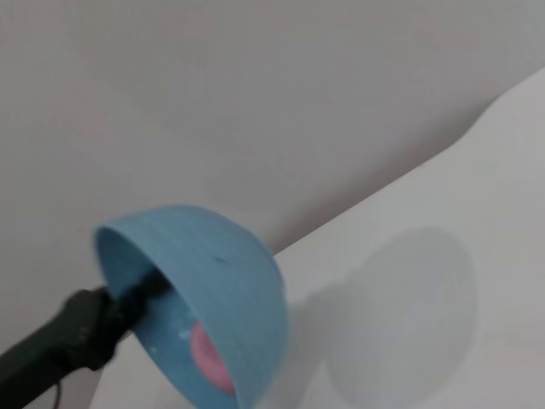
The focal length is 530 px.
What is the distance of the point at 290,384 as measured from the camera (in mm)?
468

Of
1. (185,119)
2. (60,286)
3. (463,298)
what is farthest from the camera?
(60,286)

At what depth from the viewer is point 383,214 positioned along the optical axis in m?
0.487

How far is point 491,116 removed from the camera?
1.438ft

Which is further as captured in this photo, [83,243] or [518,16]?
[83,243]

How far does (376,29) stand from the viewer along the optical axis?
41.3cm

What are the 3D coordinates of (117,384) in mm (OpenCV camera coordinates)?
(-242, 282, 835)

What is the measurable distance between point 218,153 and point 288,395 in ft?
0.782

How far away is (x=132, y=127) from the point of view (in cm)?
51.6

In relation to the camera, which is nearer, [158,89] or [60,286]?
[158,89]

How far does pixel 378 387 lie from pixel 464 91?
0.251 metres

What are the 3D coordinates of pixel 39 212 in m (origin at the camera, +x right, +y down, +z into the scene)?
(-0.276, 0.010, 0.632)

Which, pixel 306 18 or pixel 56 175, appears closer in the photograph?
pixel 306 18

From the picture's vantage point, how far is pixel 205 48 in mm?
441

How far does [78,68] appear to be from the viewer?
0.469m

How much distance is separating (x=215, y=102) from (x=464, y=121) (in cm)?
22.4

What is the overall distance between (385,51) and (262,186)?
197 millimetres

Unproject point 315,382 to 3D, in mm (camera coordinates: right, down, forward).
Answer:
(36, 149, 441)

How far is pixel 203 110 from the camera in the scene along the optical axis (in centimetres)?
49.1

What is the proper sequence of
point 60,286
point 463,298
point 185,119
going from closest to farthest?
point 463,298
point 185,119
point 60,286

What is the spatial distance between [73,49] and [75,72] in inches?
0.98

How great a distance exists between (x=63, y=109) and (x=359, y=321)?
13.27 inches

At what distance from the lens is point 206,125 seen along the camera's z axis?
50.5 centimetres
